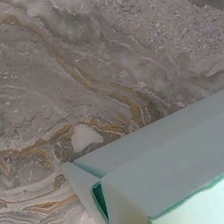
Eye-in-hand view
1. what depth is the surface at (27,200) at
0.189 metres.
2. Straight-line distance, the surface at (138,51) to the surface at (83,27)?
0.042 metres.
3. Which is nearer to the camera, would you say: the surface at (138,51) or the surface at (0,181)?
The surface at (0,181).
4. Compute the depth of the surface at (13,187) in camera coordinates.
0.188 metres.
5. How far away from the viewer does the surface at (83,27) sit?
0.213 metres.
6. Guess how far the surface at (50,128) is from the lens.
0.199 metres.
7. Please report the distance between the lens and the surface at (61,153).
0.198 metres.
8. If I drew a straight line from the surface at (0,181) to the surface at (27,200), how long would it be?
0.021 metres.
